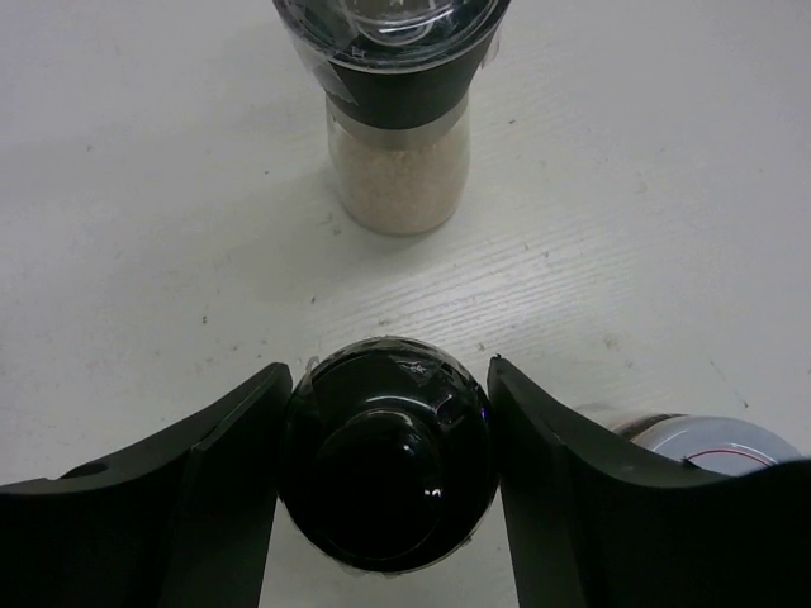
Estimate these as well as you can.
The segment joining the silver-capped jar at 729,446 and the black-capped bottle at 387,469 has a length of 0.099 m.
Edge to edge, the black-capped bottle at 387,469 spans 0.048 m.
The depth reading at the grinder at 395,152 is 0.170 m.
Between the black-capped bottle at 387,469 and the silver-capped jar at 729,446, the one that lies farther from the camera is the silver-capped jar.
